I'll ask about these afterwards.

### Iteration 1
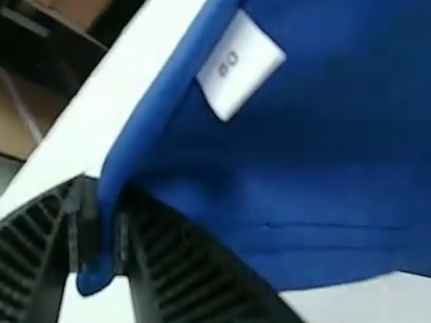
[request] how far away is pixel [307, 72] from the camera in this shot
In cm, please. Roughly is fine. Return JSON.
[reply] {"answer_cm": 13}
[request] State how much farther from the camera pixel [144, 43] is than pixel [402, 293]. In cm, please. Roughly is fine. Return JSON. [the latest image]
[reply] {"answer_cm": 21}
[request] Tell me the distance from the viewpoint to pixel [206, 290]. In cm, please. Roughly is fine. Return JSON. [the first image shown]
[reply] {"answer_cm": 10}

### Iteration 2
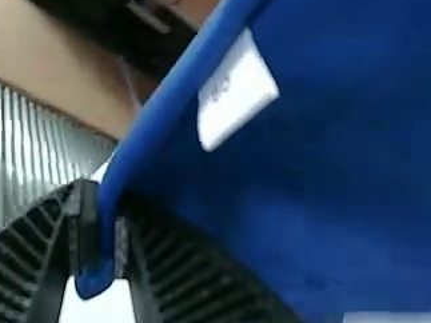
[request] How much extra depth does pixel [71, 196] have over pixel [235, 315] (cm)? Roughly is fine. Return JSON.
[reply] {"answer_cm": 3}
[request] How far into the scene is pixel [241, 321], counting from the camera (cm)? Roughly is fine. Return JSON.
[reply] {"answer_cm": 9}
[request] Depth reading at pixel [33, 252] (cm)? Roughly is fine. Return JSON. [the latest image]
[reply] {"answer_cm": 10}
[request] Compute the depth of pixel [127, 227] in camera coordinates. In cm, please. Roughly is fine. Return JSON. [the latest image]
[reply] {"answer_cm": 11}
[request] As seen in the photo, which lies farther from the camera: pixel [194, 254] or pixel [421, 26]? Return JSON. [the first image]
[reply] {"answer": "pixel [421, 26]"}
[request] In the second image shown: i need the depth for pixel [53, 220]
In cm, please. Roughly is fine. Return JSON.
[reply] {"answer_cm": 11}
